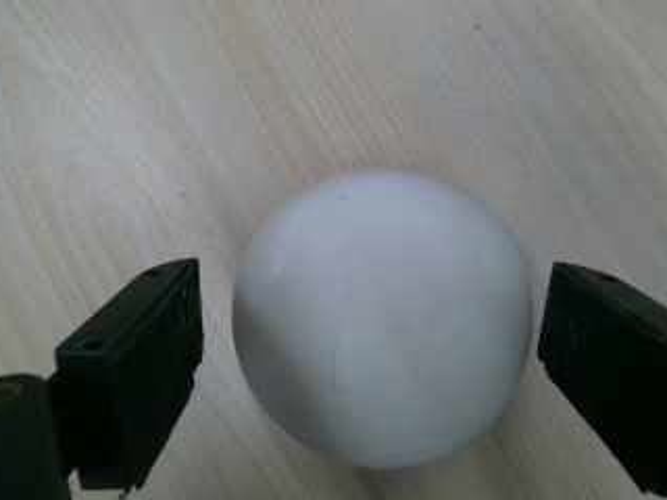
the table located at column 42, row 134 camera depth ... 13.0 centimetres.
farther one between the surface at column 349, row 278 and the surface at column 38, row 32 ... The surface at column 38, row 32.
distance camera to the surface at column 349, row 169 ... 12.8 centimetres.
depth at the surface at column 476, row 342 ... 9.1 centimetres.
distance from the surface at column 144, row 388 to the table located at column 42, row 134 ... 9.8 centimetres.
